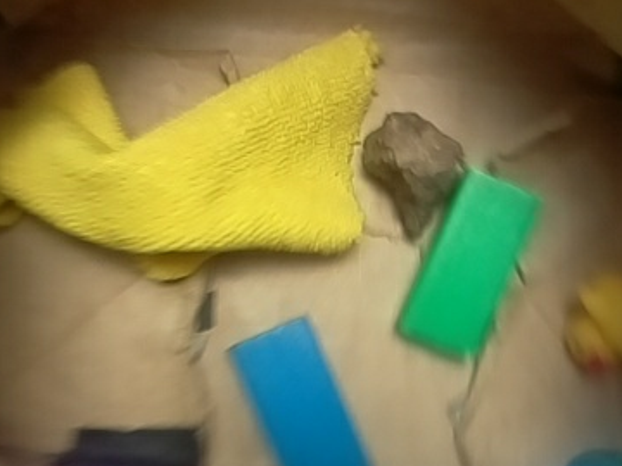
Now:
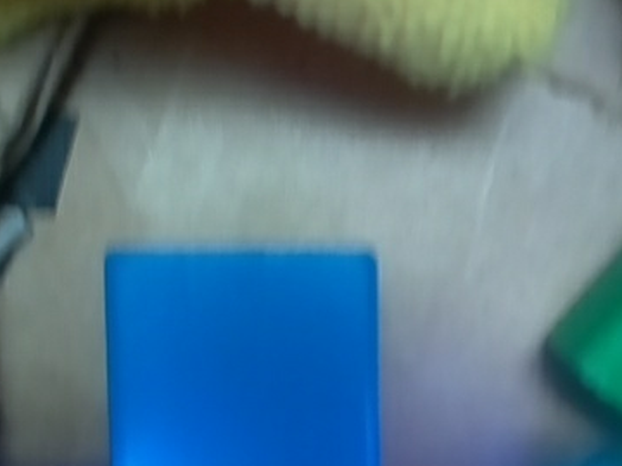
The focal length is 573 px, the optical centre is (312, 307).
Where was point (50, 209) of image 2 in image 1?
[215, 326]
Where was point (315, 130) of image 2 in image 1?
[296, 274]
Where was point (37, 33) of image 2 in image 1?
[199, 271]
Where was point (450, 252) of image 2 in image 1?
[354, 302]
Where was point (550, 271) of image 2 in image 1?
[390, 299]
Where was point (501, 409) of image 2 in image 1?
[388, 351]
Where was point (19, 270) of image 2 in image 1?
[207, 351]
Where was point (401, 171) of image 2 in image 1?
[329, 280]
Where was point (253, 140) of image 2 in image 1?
[276, 284]
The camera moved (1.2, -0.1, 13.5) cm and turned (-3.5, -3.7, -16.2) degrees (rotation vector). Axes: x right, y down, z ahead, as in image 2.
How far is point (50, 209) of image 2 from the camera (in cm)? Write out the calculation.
Match in image 1: (215, 326)
Lens distortion: small
Without the rotation = (215, 326) rotated by (3.5, 3.7, 16.2) degrees = (256, 269)
Disparity in x = 256 - 50 = 206 px
Pixels from centre = 256 - 312 = -56 px
Depth = (focal length * move right - pixels from centre * move ahead) / disparity = (573 * 1.2 - (-56) * 13.5) / 206 = (687.6 - (-756)) / 206 = 1443.6 / 206 = 7.0 cm
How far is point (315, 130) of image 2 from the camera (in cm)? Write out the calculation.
Match in image 1: (296, 274)
Lens distortion: small
Without the rotation = (296, 274) rotated by (3.5, 3.7, 16.2) degrees = (347, 241)
Disparity in y = 241 - 130 = 111 px
Pixels from centre = 241 - 307 = -66 px
Depth = (focal length * move down - pixels from centre * move ahead) / disparity = (573 * (-0.1) - (-66) * 13.5) / 111 = (-57.3 - (-891)) / 111 = 833.7 / 111 = 7.5 cm
